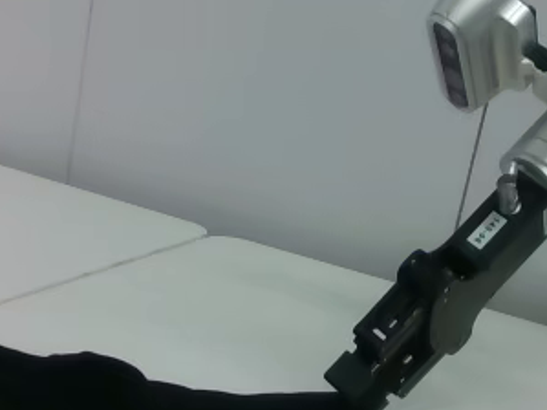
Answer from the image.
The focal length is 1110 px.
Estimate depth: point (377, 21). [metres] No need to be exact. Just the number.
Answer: 0.87
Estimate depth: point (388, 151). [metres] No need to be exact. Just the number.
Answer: 0.88
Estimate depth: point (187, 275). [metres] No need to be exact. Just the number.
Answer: 0.80
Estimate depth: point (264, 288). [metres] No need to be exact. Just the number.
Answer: 0.81
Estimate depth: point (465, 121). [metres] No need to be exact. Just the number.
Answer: 0.86
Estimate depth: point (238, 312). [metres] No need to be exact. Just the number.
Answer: 0.74
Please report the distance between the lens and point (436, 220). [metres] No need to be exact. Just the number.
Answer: 0.88
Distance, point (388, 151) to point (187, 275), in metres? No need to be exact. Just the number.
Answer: 0.20
